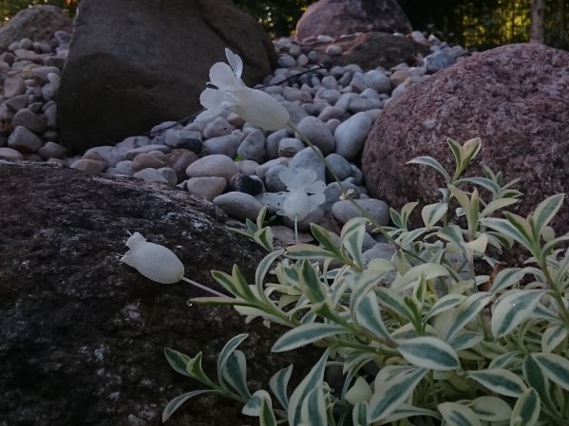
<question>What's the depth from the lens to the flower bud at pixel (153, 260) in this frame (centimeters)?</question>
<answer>38.7 centimeters.</answer>
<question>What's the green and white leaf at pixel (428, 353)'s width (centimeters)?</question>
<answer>1.0 centimeters.</answer>
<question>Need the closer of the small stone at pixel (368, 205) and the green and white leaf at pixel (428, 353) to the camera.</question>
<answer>The green and white leaf.</answer>
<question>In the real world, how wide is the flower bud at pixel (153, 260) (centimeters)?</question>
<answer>1.3 centimeters.</answer>
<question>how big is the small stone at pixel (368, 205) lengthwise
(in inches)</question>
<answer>1.7 inches.</answer>
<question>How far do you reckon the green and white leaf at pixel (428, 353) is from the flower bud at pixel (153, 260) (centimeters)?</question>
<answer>12.0 centimeters.</answer>
